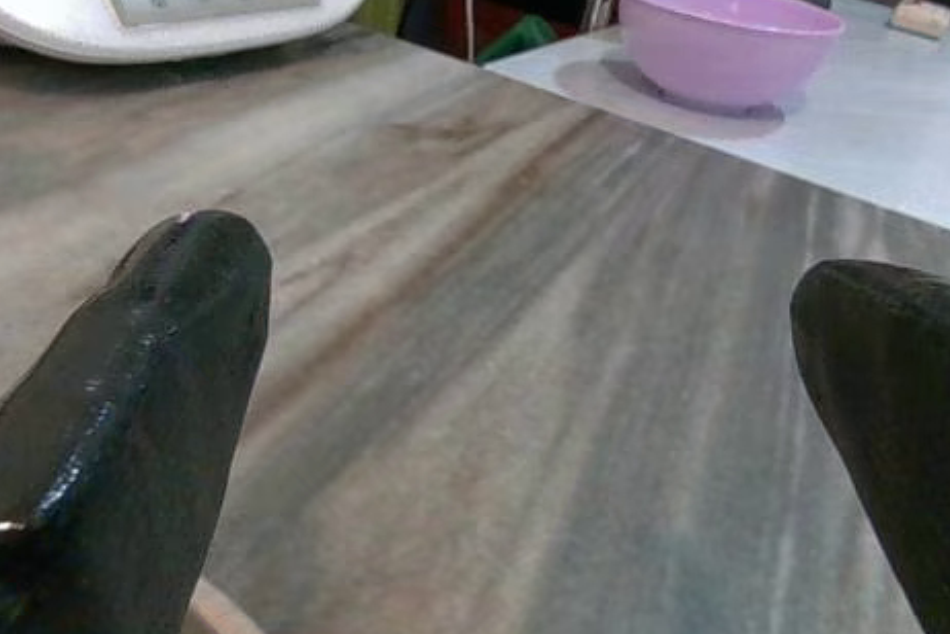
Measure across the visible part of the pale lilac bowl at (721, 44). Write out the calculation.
Physical size ≈ 12.4 cm
Edge pixels: (624, 28), (823, 61)
Size in the image = √((823 - 624)² + (61 - 28)²) = 202 px
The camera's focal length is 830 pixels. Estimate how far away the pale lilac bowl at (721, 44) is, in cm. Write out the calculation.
Depth = focal length · physical size / size in the image = 830 · 12.4 / 202 = 51.0 cm
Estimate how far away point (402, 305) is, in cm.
27.2
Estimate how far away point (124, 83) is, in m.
0.408
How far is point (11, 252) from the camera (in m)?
0.264
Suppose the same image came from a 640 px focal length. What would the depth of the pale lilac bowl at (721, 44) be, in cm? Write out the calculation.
Depth = focal length · physical size / size in the image = 640 · 12.4 / 202 = 39.3 cm
